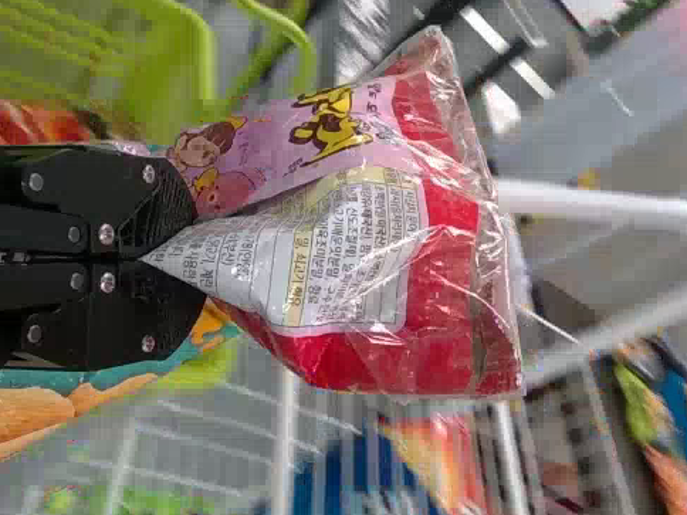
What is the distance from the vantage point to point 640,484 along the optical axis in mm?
1052

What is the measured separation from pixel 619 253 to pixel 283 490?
4.921 ft

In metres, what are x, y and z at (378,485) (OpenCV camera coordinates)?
(0.029, 0.187, 0.455)

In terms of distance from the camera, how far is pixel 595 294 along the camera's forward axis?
63.60 inches

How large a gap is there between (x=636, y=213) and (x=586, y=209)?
3.6cm

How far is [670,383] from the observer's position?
130.8cm

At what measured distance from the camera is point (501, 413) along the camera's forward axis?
53.1cm

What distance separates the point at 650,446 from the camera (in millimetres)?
1116

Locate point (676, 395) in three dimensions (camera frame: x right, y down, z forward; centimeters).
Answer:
(80.1, 33.3, 127.7)

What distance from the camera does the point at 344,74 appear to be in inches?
107.18

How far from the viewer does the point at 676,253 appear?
1497 mm

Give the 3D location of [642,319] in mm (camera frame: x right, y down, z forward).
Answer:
(253, 53, 454)

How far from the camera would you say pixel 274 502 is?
328 mm

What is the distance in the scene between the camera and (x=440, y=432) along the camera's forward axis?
1.590 ft

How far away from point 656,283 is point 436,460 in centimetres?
135.3
